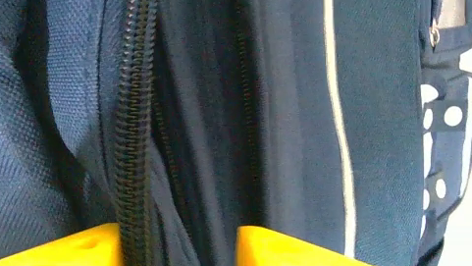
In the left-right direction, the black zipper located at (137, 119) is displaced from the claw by 0.010m left.
